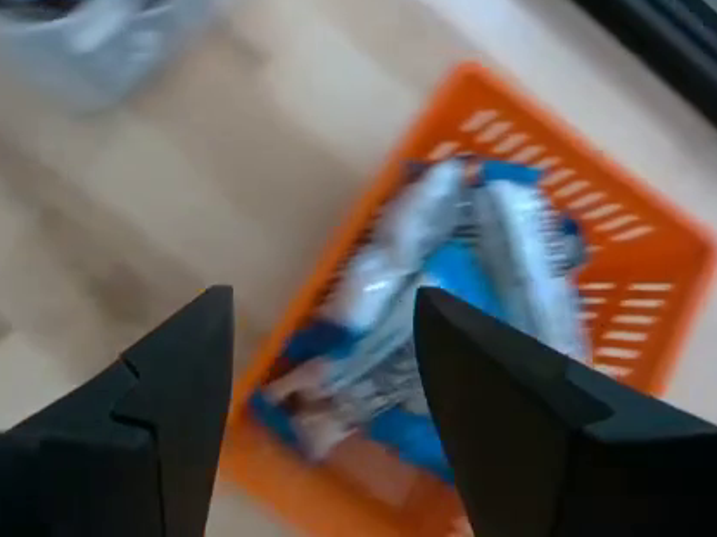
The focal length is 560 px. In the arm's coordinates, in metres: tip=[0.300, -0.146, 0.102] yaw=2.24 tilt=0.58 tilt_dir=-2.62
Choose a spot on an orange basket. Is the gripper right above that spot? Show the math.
Orange basket: at (360, 494)
Spot straight below the gripper: (302, 328)
Offset right in the image ≈ 0.029 m
Offset up in the image ≈ -0.059 m
Image right, in the arm's axes = (cos(yaw), sin(yaw)) = (cos(2.24), sin(2.24)) = (-0.620, 0.784)
Image up, in the arm's axes = (-sin(yaw), cos(yaw)) = (-0.784, -0.620)
Move = offset right · image right + offset up · image up = 0.029 · (-0.620, 0.784) + (-0.059) · (-0.784, -0.620) = (0.028, 0.059) m
Target = tip + move = (0.300, -0.146) + (0.028, 0.059) = (0.328, -0.087) m
Distance to move = √(0.028² + 0.059²) = 0.065 m
Lined up (within 0.02 m)? 0.065 ≥ 0.02, so no
